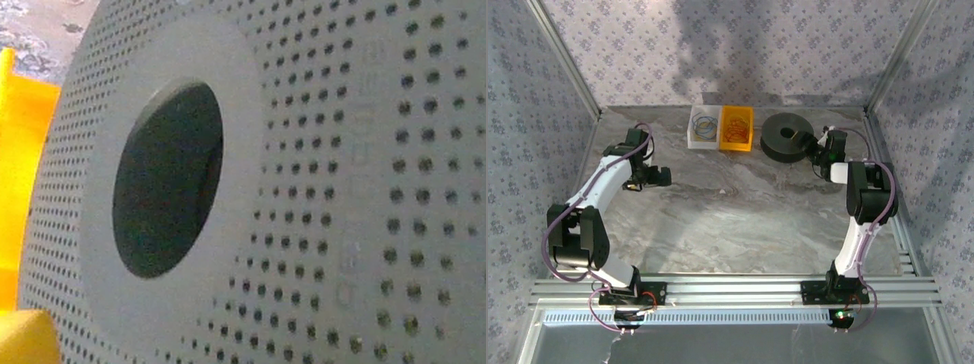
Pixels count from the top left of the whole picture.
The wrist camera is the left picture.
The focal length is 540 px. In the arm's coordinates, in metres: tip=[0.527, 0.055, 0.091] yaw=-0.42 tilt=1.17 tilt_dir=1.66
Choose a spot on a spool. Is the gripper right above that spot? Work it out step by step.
Spool: at (367, 145)
Spot straight below the gripper: (269, 333)
Offset right in the picture ≈ 0.028 m
Offset up in the picture ≈ 0.027 m
Picture right, in the arm's axes = (cos(yaw), sin(yaw)) = (cos(-0.42), sin(-0.42)) = (0.913, -0.408)
Picture up, in the arm's axes = (-sin(yaw), cos(yaw)) = (0.408, 0.913)
Move = offset right × picture right + offset up × picture up = 0.028 × (0.913, -0.408) + 0.027 × (0.408, 0.913) = (0.037, 0.013) m
New position = tip + move = (0.527, 0.055) + (0.037, 0.013) = (0.564, 0.068) m
Distance to move = √(0.037² + 0.013²) = 0.039 m
Lined up (within 0.02 m)? 0.039 ≥ 0.02, so no
